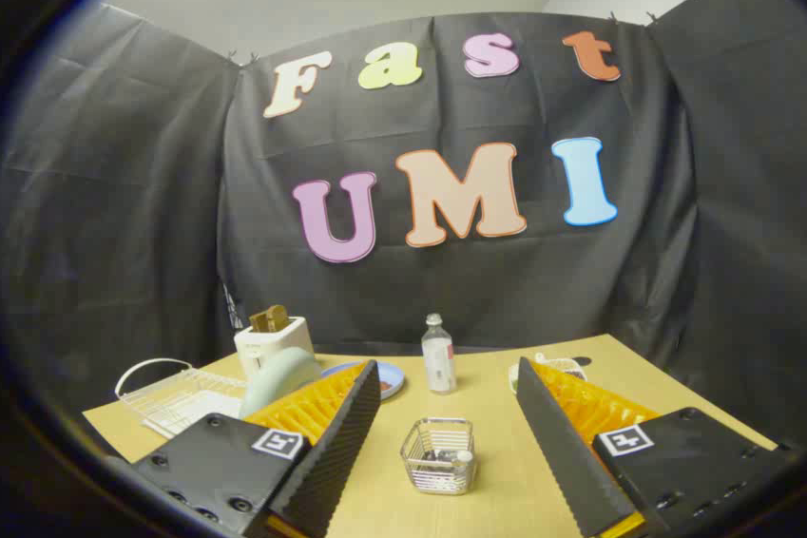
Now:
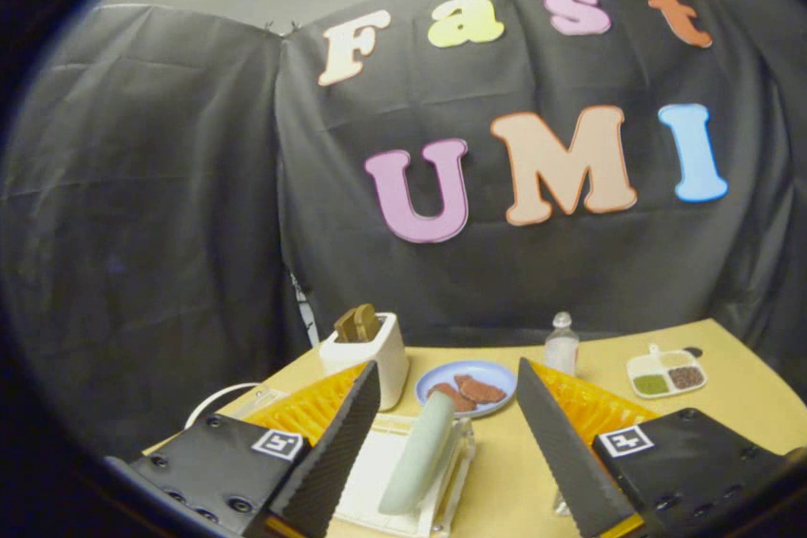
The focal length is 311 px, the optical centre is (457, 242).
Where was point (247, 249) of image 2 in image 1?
[189, 258]
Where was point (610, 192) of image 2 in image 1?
[501, 219]
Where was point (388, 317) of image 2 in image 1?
[297, 319]
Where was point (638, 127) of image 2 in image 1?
[533, 160]
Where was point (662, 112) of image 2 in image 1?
[555, 146]
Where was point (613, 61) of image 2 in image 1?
[515, 100]
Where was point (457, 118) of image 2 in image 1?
[372, 153]
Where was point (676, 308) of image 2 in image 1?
[569, 324]
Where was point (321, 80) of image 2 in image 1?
[266, 113]
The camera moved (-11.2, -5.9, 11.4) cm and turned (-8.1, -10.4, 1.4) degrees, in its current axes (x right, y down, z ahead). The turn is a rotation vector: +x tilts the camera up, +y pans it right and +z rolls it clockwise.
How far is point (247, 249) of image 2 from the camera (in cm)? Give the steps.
Same point in image 1: (189, 258)
Lens distortion: too large to triangulate
Estimated depth: about 76.6 cm
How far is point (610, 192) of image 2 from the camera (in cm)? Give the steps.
Same point in image 1: (501, 219)
Lens distortion: too large to triangulate
Estimated depth: about 70.8 cm
